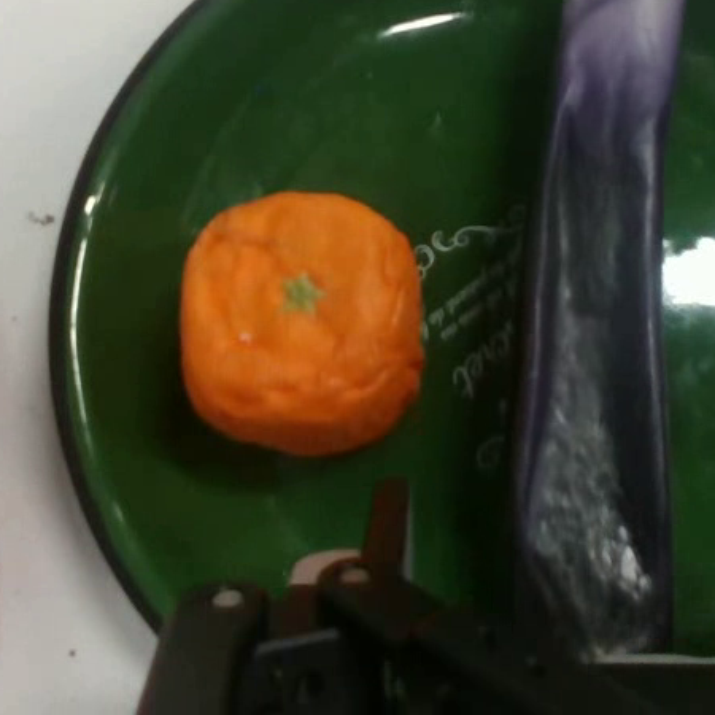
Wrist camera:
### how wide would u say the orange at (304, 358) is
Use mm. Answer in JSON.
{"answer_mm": 52}

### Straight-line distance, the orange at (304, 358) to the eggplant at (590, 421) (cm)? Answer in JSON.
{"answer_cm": 6.5}

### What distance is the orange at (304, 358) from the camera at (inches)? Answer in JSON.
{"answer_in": 7.9}

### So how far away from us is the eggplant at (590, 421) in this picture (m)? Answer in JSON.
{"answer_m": 0.214}

